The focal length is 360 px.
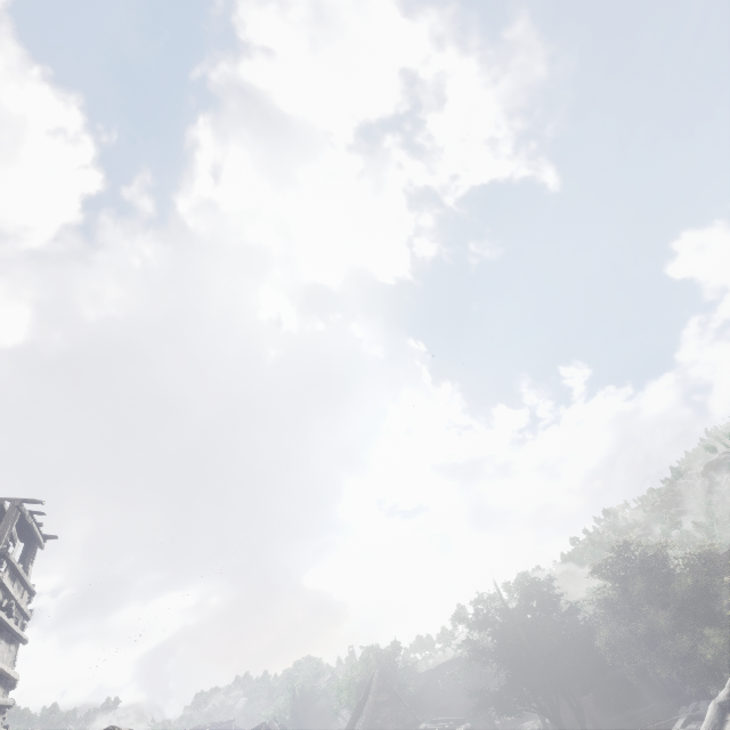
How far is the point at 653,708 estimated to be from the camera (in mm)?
27031

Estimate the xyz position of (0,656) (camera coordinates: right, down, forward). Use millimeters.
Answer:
(-10913, 8727, 10930)

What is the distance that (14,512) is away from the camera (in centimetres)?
1208

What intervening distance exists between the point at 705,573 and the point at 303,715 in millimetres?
56162

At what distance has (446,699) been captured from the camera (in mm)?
36500

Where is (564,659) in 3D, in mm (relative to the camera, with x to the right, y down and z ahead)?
(14672, 21735, 26906)

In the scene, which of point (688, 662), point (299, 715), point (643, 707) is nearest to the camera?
point (688, 662)

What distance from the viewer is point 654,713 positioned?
26891 mm

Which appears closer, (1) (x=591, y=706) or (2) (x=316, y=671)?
(1) (x=591, y=706)

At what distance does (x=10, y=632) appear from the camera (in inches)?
447

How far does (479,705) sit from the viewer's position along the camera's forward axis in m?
26.7

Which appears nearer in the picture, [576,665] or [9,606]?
[9,606]

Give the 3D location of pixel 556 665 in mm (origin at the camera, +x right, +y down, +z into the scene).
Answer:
(14051, 22104, 26844)

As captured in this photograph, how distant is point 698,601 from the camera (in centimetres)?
2203

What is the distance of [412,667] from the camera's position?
37406 mm

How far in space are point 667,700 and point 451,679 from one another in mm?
18745

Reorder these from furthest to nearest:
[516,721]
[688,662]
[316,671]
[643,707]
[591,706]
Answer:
[516,721] → [316,671] → [643,707] → [591,706] → [688,662]

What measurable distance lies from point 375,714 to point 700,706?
16.4 m

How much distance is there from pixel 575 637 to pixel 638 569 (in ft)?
26.5

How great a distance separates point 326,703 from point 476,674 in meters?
35.0

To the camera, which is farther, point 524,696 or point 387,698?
point 524,696

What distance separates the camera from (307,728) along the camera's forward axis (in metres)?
50.9

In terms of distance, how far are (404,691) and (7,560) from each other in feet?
126
